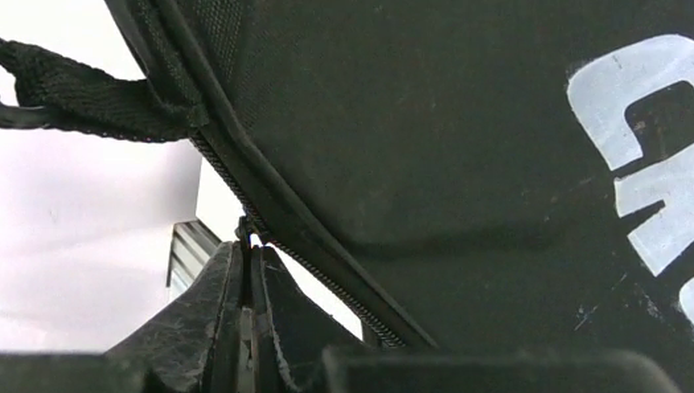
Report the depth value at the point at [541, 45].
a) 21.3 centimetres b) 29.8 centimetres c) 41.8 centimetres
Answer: a
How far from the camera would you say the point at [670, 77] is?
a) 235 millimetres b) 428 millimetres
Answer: a
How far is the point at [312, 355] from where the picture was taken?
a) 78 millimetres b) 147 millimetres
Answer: a
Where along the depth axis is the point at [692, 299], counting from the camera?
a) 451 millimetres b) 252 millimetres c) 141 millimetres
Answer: b
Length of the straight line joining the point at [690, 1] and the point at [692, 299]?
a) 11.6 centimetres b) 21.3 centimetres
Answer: a
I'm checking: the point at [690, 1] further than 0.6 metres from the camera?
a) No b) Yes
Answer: a
